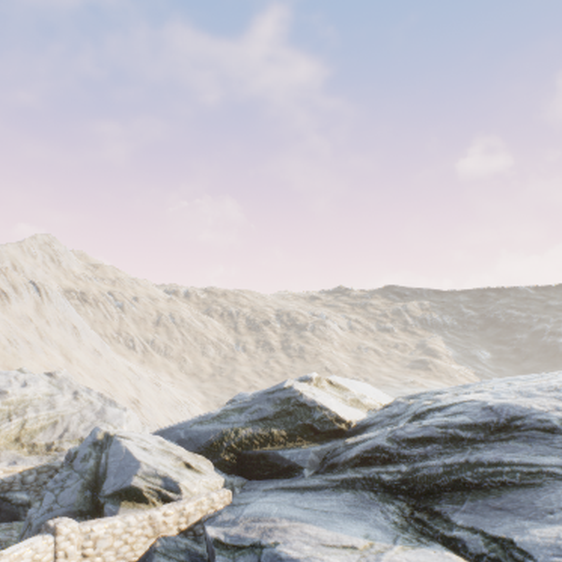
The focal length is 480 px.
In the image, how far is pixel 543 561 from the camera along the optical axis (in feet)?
31.3

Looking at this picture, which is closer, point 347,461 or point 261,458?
point 347,461

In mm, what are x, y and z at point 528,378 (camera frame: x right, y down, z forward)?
(9544, 3972, 19610)

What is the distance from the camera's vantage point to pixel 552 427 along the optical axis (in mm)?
13854

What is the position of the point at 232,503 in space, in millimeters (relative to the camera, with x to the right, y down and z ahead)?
(-1710, 7780, 15997)

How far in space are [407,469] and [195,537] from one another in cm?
704

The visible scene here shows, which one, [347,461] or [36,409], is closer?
[347,461]

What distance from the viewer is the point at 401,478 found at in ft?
47.8

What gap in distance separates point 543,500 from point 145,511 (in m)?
10.7

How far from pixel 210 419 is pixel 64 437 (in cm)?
1012

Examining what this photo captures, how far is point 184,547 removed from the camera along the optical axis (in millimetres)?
13806

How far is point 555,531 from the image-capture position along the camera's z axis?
1045 cm

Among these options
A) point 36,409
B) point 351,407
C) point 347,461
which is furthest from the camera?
point 36,409

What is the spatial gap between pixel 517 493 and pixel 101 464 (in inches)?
518

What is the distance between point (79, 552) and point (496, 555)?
10.2 meters

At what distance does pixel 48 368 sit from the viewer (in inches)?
2453

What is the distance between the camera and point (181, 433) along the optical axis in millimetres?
19858

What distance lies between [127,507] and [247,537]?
487 cm

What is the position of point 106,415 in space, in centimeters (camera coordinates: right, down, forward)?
(-1078, 833, 2807)

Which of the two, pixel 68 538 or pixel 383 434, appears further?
pixel 383 434

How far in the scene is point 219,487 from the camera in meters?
17.2

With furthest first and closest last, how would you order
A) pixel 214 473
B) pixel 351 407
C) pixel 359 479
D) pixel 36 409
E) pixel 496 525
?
pixel 36 409, pixel 351 407, pixel 214 473, pixel 359 479, pixel 496 525

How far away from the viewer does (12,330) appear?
6580 cm
